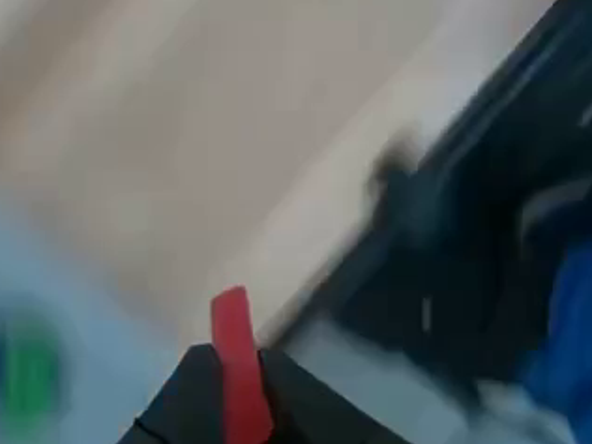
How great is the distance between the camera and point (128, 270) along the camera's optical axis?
0.855 ft

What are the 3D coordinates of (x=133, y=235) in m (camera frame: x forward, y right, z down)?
(0.258, -0.071, 0.005)

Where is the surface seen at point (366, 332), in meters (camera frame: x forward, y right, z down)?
(0.339, 0.037, 0.061)

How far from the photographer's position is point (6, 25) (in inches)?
8.33

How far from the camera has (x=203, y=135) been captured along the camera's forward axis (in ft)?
0.861

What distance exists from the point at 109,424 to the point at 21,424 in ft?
0.138

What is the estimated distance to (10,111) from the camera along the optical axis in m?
0.219

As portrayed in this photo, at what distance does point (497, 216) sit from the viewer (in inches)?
13.76

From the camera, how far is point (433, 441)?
37.6cm

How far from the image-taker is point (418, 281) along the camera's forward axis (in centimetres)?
34.3

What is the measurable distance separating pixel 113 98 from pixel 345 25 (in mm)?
110

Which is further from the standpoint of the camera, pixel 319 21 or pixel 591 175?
pixel 591 175

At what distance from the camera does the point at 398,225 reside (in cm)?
32.4

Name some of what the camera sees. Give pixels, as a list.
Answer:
- red eraser (233, 407)

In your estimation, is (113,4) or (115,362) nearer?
(113,4)

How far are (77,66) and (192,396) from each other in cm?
18.4

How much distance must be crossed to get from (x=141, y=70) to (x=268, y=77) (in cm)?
5.7

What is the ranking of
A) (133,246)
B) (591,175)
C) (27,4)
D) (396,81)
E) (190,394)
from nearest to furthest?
(190,394), (27,4), (133,246), (396,81), (591,175)
